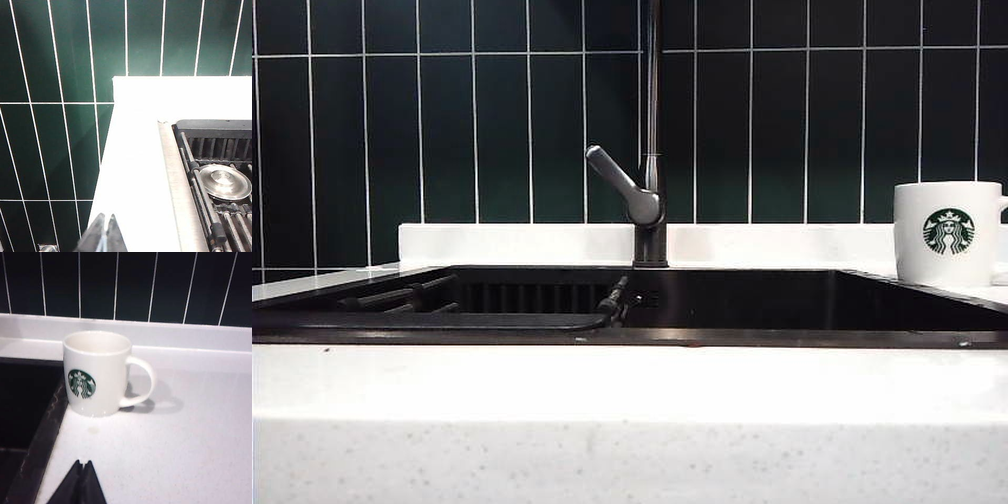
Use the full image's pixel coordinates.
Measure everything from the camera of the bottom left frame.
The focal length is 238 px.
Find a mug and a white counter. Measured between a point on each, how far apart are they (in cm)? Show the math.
Mug: at (98, 373), depth ≈ 27.2 cm
White counter: at (190, 440), depth ≈ 27.7 cm
Difference across the image ≈ 13.1 cm
Depth difference = 27.7 - 27.2 = 0.5 cm
Distance = sqrt(difference across the image^2 + depth difference^2) = sqrt(13.1^2 + 0.5^2) = 13.1 cm
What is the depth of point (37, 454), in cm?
24.4
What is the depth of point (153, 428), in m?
0.293
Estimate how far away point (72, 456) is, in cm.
24.8
